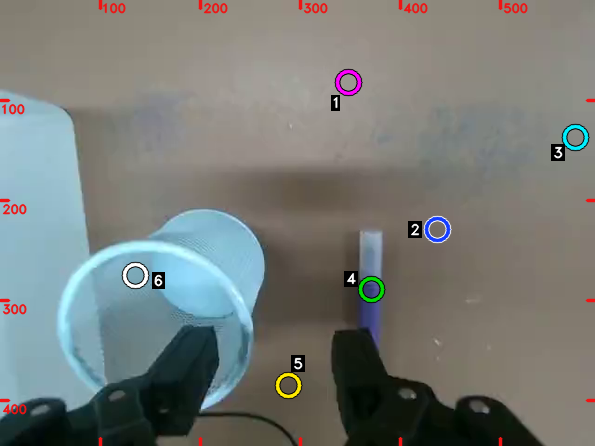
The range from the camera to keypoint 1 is 0.233 metres.
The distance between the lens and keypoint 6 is 0.244 metres.
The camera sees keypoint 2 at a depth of 0.254 metres.
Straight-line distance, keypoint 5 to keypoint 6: 0.142 metres.
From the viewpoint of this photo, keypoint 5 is 0.281 metres away.
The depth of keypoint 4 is 0.255 metres.
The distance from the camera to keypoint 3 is 0.240 metres.
